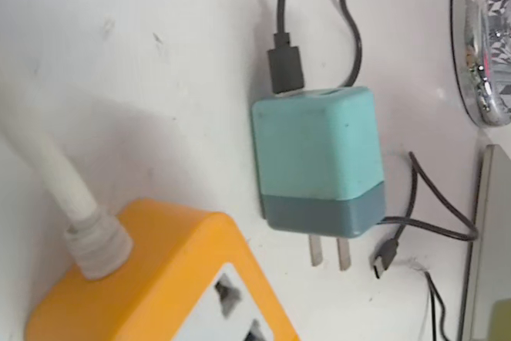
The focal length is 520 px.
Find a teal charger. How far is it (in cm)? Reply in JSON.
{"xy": [318, 150], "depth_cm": 18.7}
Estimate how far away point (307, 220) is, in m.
0.193
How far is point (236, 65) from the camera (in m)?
0.193
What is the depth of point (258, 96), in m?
0.203
